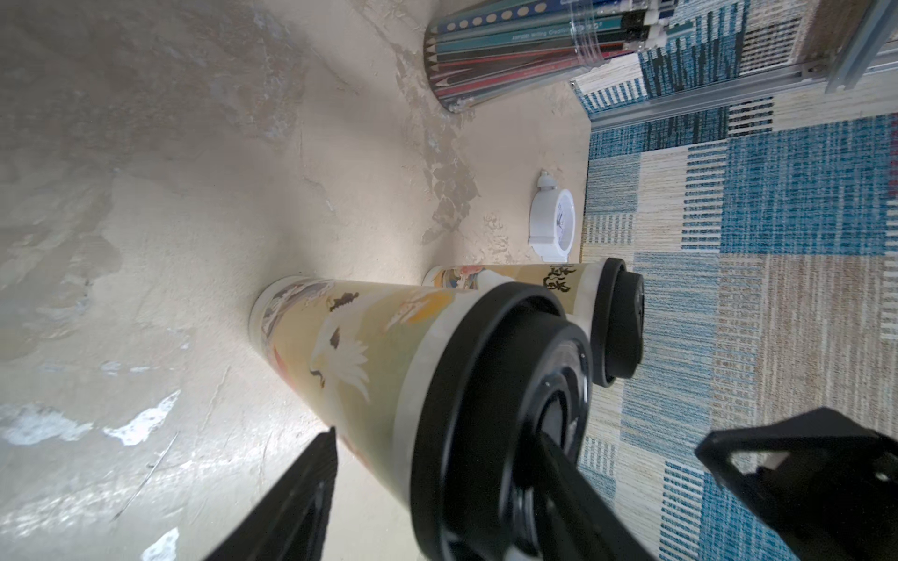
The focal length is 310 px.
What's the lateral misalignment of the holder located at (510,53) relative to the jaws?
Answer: right 6.4 centimeters
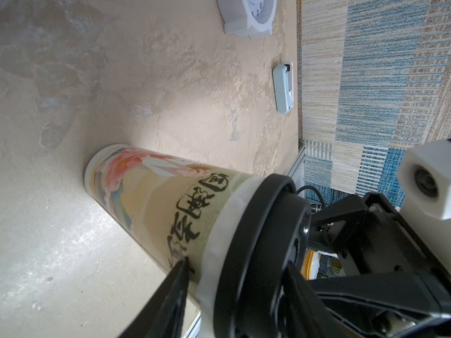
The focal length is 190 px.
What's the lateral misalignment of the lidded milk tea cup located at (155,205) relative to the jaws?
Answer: left 4.7 centimeters
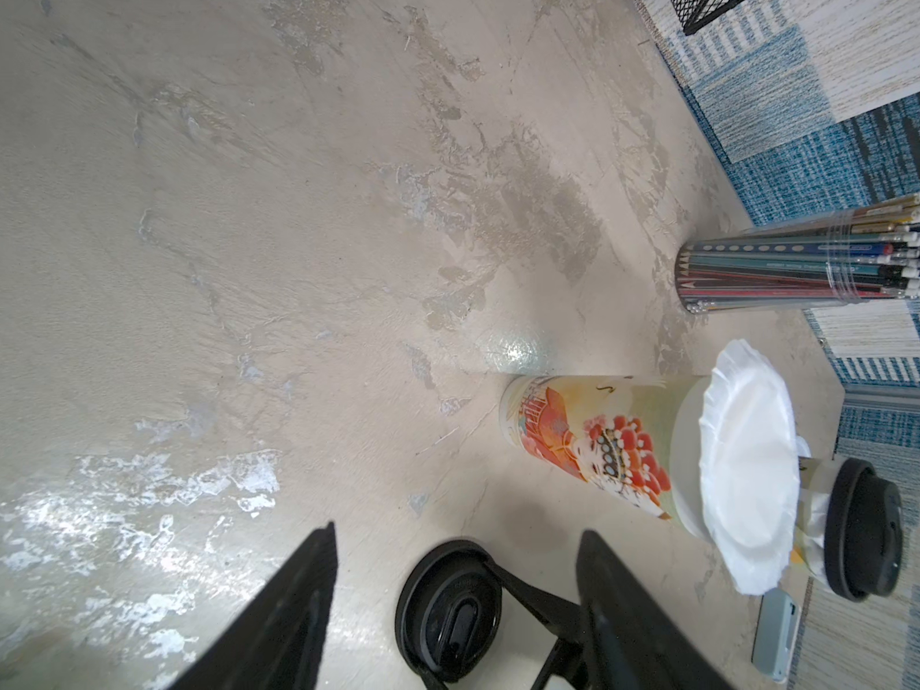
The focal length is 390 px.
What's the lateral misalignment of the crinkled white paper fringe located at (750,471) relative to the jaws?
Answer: right 14.4 centimeters
